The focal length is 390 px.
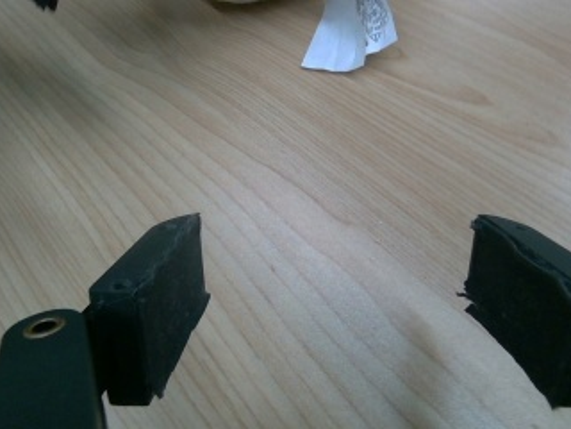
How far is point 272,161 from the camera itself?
0.17 meters

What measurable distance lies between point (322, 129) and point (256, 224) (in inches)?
2.23

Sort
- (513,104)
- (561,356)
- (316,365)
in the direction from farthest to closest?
(513,104) > (316,365) > (561,356)

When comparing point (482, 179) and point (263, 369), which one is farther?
point (482, 179)

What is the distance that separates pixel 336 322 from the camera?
0.437 feet

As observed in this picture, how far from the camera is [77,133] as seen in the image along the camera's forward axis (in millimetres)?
193

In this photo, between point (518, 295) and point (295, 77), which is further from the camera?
point (295, 77)

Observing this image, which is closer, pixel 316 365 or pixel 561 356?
pixel 561 356

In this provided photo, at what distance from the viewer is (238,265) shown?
148 mm

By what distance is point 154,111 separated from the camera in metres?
0.20

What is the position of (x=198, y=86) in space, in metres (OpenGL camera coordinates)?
(-0.044, 0.066, -0.202)

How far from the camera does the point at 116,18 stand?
0.789 feet

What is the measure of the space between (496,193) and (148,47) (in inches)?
7.77

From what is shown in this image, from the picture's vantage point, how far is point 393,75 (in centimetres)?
19.3

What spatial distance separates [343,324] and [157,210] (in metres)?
0.09

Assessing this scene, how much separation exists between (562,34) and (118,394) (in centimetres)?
25.4

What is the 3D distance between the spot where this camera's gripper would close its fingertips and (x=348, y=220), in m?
0.04

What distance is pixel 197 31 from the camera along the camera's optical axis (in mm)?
227

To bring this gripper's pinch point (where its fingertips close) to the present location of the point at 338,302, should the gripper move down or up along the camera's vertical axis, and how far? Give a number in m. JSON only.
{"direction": "down", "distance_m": 0.025}

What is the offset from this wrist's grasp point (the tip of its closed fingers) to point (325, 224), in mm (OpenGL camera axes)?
(2, 3, -42)

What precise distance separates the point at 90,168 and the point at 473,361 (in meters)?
0.17

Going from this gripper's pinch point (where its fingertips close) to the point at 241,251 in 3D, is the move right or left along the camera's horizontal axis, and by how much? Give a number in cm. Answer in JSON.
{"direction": "left", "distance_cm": 3.1}

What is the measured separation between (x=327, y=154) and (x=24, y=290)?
132 millimetres

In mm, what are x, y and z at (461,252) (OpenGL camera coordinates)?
(66, -14, -141)

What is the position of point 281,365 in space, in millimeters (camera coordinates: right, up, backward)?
(-1, -50, -128)

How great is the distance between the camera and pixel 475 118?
174mm

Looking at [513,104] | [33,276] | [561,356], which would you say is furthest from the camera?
[513,104]
